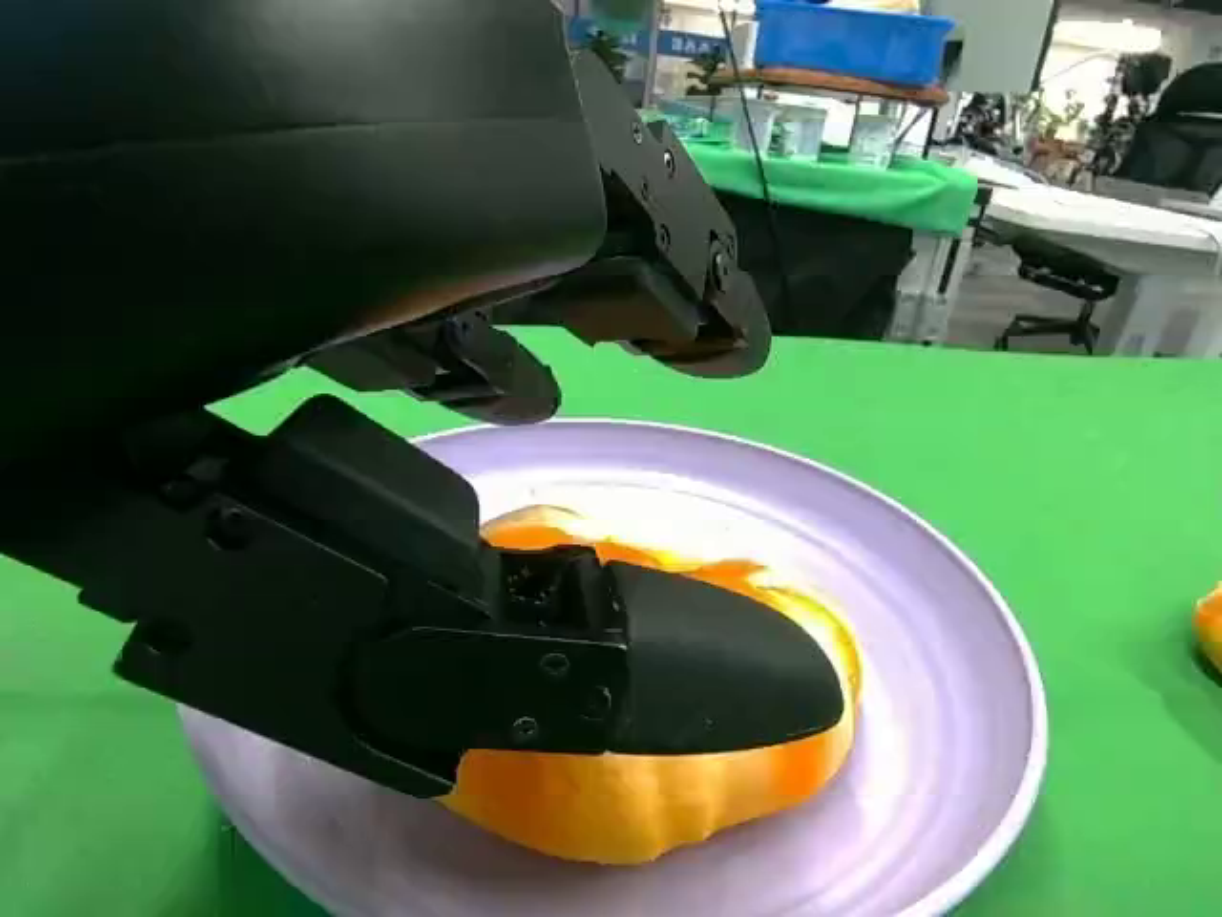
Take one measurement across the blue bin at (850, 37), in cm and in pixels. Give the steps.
True size ~ 23.2 cm
Opposite edges: (757, 31), (942, 54)
Size in pixels = sqrt((942 - 757)**2 + (54 - 31)**2) = 186 px
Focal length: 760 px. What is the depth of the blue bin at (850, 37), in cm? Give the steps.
Depth = focal length * true size / size in pixels = 760 * 23.2 / 186 = 94.8 cm
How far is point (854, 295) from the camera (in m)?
0.927
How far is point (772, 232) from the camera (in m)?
0.884
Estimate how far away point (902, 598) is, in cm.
21.0
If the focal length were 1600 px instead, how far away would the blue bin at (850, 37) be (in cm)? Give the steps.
Depth = focal length * true size / size in pixels = 1600 * 23.2 / 186 = 199.6 cm
